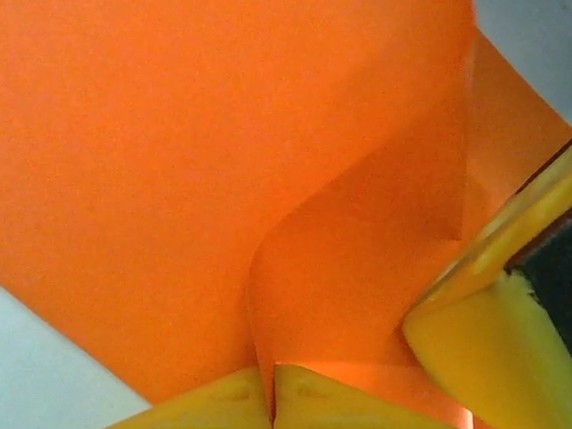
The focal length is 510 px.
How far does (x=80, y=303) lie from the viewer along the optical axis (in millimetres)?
87

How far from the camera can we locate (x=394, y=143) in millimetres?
103

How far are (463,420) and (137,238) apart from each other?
76 mm

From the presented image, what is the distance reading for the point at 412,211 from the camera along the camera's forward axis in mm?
104

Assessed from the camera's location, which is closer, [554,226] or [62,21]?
[554,226]

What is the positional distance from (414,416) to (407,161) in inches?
2.00

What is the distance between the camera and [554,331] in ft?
0.208

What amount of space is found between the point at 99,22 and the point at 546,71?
0.307ft

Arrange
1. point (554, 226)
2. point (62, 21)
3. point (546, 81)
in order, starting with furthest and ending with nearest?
point (546, 81) > point (62, 21) > point (554, 226)

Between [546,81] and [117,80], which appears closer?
[117,80]

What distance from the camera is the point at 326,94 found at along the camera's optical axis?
0.323 feet

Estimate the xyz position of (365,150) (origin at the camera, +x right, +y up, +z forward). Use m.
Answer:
(0.016, 0.013, 0.101)

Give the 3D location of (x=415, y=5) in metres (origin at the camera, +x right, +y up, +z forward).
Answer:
(0.026, 0.043, 0.103)

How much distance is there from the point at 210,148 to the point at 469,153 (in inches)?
2.14

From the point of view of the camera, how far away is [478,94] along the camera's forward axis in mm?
108

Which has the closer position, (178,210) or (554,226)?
(554,226)

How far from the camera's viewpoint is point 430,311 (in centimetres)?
8.8

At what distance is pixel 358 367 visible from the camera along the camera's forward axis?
0.101 metres

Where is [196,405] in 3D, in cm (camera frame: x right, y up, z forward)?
(-1.3, -2.8, 7.5)

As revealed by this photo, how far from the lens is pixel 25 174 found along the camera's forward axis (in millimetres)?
84

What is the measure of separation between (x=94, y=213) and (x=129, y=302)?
0.66 inches

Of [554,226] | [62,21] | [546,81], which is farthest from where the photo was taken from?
[546,81]
